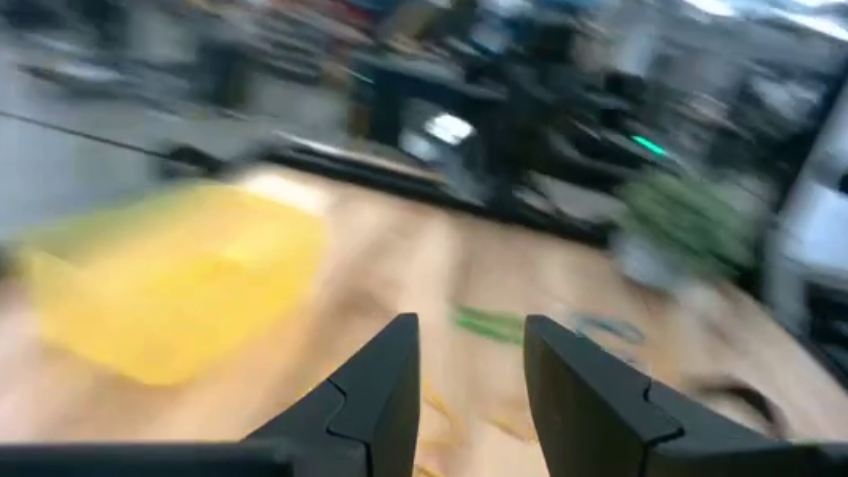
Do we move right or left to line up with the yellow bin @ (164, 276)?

Left for the yellow bin.

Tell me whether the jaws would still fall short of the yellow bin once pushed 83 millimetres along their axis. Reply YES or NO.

YES

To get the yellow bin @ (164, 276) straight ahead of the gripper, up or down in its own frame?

Shift down.

